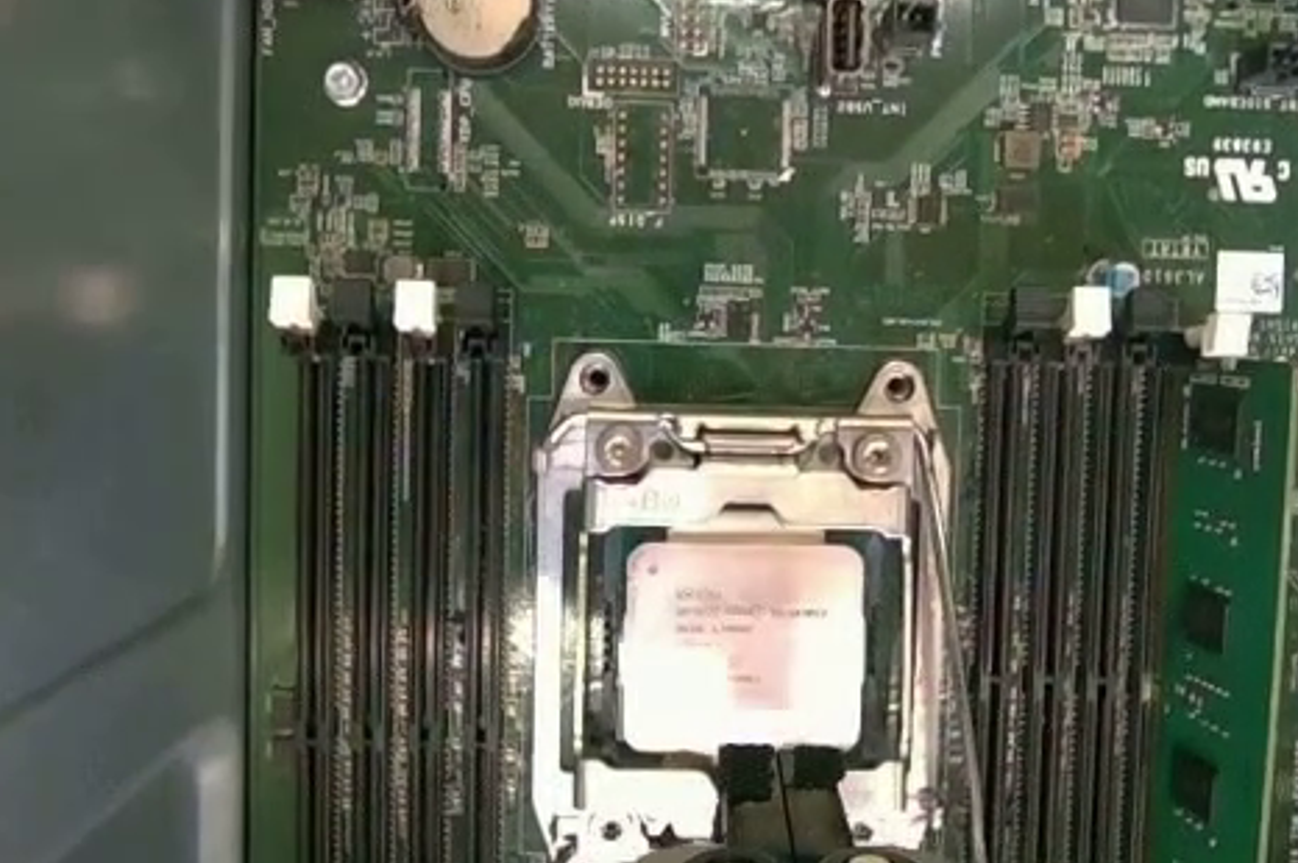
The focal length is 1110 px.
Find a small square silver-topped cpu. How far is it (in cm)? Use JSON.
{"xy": [742, 633], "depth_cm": 19.8}
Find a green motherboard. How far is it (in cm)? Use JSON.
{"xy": [736, 137], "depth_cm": 20.3}
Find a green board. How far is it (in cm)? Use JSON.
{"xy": [706, 212], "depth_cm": 20.3}
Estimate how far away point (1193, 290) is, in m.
0.207
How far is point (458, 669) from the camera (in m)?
0.203
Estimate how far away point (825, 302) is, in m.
0.204
